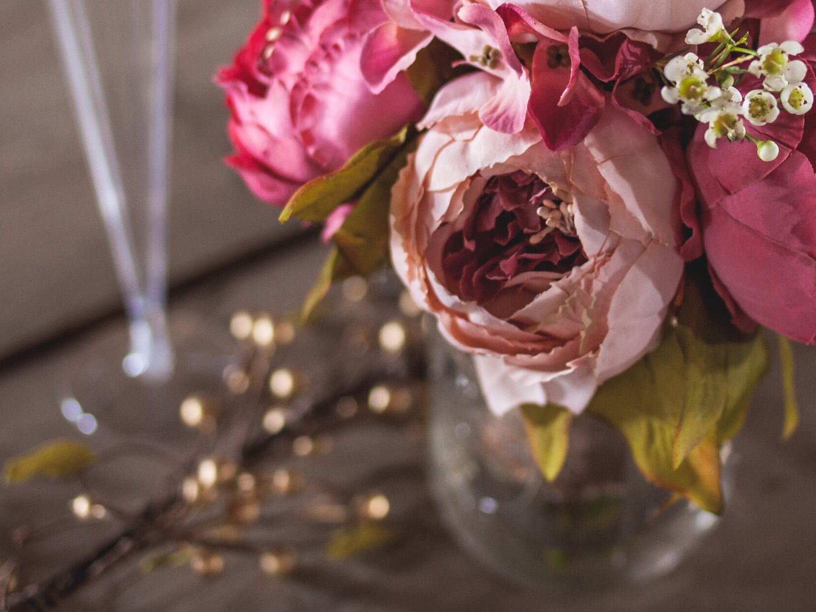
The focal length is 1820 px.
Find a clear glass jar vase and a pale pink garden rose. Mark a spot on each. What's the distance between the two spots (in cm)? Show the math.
Clear glass jar vase: at (549, 512), depth ≈ 58.3 cm
Pale pink garden rose: at (537, 246), depth ≈ 46.8 cm
Gap across the image ≈ 9.2 cm
Depth gap = 58.3 - 46.8 = 11.5 cm
Straight-line distance = √(gap across the image² + depth gap²) = √(9.2² + 11.5²) = 14.7 cm
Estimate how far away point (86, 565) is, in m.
0.59
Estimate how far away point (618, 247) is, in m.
0.46
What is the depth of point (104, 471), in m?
0.64
